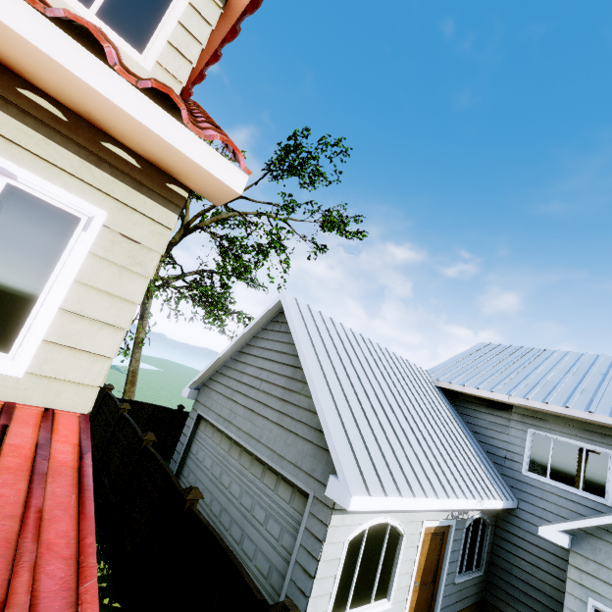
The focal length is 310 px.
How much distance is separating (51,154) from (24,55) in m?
0.59

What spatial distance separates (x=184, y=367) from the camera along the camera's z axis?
74.2 metres

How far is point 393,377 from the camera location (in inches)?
372

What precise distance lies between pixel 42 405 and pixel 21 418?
0.72ft

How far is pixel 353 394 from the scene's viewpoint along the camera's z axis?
681cm

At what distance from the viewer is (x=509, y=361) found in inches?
534

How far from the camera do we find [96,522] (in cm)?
759

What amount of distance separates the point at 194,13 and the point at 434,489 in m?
8.19

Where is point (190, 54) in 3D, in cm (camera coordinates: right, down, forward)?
(-110, -240, 300)

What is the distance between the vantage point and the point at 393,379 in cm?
933

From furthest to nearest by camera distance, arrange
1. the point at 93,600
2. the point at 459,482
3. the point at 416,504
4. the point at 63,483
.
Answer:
the point at 459,482
the point at 416,504
the point at 63,483
the point at 93,600

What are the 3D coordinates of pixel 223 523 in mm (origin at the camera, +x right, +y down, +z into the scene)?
(-1821, 4760, 6835)

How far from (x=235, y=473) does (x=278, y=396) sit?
2.07 m

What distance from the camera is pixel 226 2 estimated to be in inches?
128

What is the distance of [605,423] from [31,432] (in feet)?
39.4

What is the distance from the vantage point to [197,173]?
2728mm

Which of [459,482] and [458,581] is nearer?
[459,482]

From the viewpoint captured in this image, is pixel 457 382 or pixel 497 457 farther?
pixel 457 382

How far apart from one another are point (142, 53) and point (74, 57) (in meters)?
0.94

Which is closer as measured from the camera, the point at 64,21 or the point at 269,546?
the point at 64,21

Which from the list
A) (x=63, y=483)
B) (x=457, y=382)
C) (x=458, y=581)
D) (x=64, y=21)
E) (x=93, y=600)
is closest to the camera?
(x=93, y=600)

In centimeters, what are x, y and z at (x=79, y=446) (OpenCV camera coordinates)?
(-154, 96, 212)

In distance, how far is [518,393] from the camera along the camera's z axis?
1036cm
